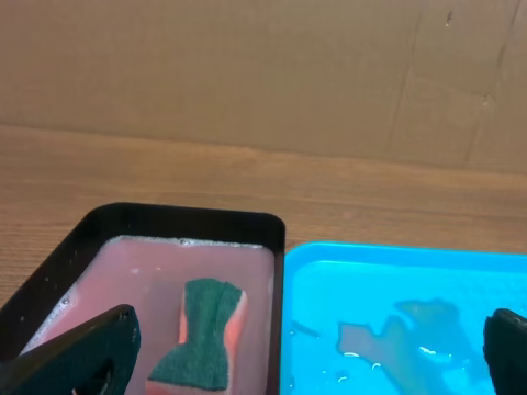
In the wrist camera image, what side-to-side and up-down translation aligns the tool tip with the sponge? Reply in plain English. Shift it 74 mm left and 123 mm down.
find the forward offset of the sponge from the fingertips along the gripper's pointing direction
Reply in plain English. About 81 mm, forward only.
